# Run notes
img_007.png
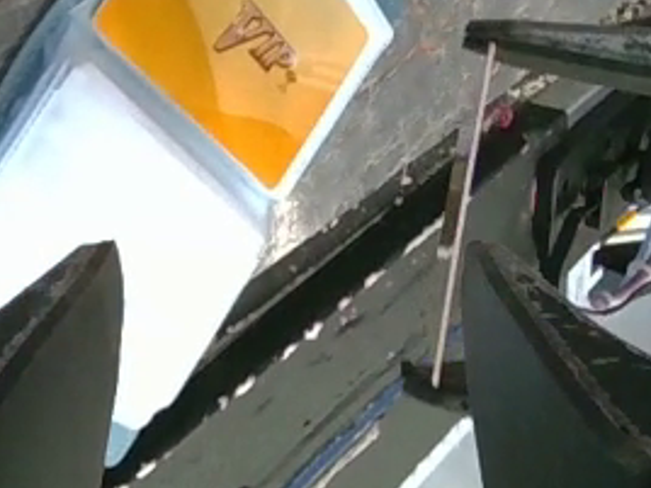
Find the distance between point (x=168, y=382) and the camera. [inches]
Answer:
The camera is separated from point (x=168, y=382) by 11.2 inches.
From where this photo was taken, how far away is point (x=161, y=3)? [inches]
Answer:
Point (x=161, y=3) has a depth from the camera of 9.2 inches.
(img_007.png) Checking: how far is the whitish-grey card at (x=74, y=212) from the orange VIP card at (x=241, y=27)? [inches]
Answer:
Measured in 3D, the distance from the whitish-grey card at (x=74, y=212) to the orange VIP card at (x=241, y=27) is 2.4 inches.
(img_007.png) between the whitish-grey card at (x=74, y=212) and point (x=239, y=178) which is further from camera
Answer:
Of the whitish-grey card at (x=74, y=212) and point (x=239, y=178), the camera is farther from point (x=239, y=178).
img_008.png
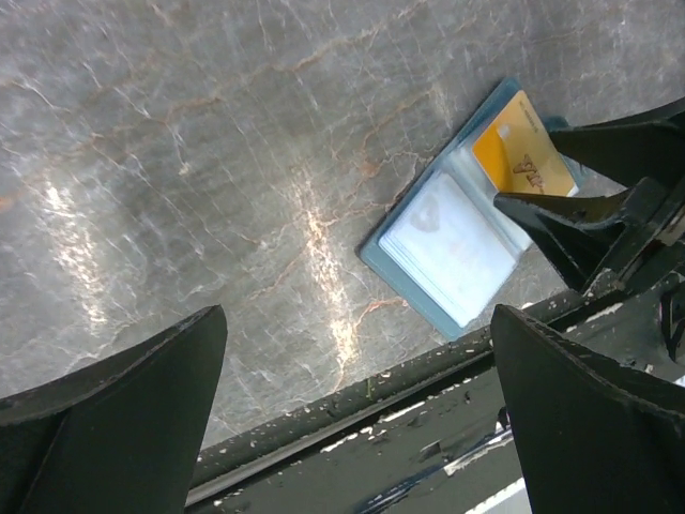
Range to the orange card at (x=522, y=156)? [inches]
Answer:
Seen from the camera, the orange card at (x=522, y=156) lies at a depth of 11.6 inches.
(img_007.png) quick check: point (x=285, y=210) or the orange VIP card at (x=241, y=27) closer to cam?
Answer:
From the camera's viewpoint, the closer of point (x=285, y=210) and the orange VIP card at (x=241, y=27) is the orange VIP card at (x=241, y=27).
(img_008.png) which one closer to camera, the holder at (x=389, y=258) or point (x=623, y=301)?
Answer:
Depth-wise, of the holder at (x=389, y=258) and point (x=623, y=301), the nearer is the holder at (x=389, y=258).
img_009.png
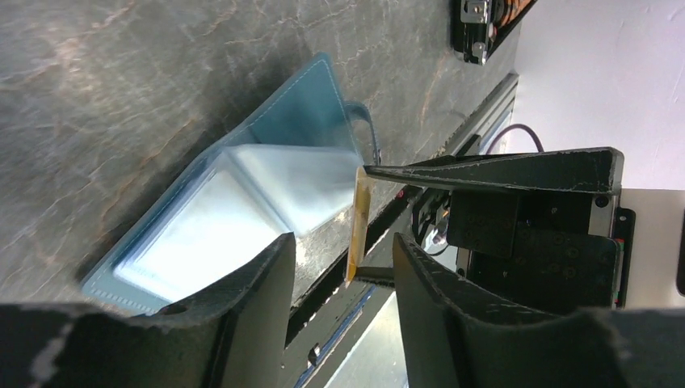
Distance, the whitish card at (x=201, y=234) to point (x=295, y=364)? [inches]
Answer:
The whitish card at (x=201, y=234) and point (x=295, y=364) are 7.6 inches apart.
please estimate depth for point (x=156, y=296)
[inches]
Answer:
Measured from the camera, point (x=156, y=296) is 6.5 inches away.
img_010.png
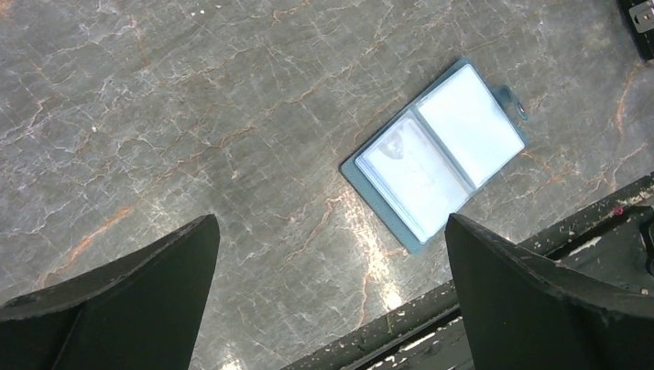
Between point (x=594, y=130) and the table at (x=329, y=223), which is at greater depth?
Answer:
Given point (x=594, y=130) and the table at (x=329, y=223), the farther one from the lens is point (x=594, y=130).
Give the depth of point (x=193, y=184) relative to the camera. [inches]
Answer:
From the lens, point (x=193, y=184) is about 12.2 inches away.
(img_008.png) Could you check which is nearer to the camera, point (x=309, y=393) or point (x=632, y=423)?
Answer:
Of point (x=309, y=393) and point (x=632, y=423), the camera is closer to point (x=632, y=423).
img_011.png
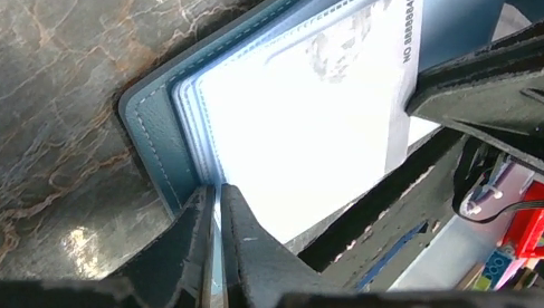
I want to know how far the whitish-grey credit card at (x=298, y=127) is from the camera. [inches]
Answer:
The z-distance from the camera to the whitish-grey credit card at (x=298, y=127) is 5.9 inches.
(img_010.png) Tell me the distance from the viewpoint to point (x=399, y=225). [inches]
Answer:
Relative to the camera, point (x=399, y=225) sits at a depth of 13.6 inches.
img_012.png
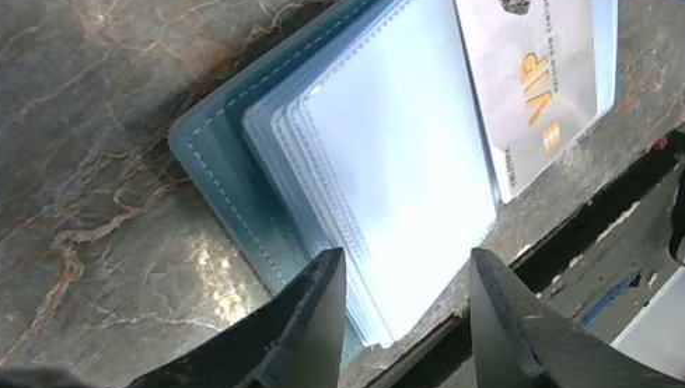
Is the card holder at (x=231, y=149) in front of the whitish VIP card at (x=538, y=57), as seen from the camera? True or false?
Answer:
true
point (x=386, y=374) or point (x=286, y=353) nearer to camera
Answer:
Out of point (x=386, y=374) and point (x=286, y=353), closest to the camera is point (x=286, y=353).
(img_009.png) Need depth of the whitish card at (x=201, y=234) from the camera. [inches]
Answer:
From the lens, the whitish card at (x=201, y=234) is about 6.8 inches away.
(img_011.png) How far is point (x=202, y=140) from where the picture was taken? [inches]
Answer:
Looking through the camera, point (x=202, y=140) is about 5.0 inches away.
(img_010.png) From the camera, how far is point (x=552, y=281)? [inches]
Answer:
From the look of it, point (x=552, y=281) is 3.3 inches from the camera.
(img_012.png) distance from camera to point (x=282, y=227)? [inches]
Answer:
The distance between the lens and point (x=282, y=227) is 6.0 inches.
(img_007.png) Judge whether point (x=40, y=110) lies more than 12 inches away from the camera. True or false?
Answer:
false
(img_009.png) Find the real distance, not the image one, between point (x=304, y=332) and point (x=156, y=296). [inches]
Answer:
From point (x=304, y=332) to point (x=156, y=296) it is 6.6 inches.
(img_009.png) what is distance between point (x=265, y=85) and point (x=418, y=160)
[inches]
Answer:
The actual distance between point (x=265, y=85) and point (x=418, y=160) is close to 9.4 inches.
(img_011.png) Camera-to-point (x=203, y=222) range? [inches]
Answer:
Point (x=203, y=222) lies at roughly 4.3 inches from the camera.
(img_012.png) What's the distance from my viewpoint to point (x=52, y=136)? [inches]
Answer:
Seen from the camera, point (x=52, y=136) lies at a depth of 4.6 inches.
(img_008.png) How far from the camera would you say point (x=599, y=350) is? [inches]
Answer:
From where the picture was taken, point (x=599, y=350) is about 15.6 inches away.
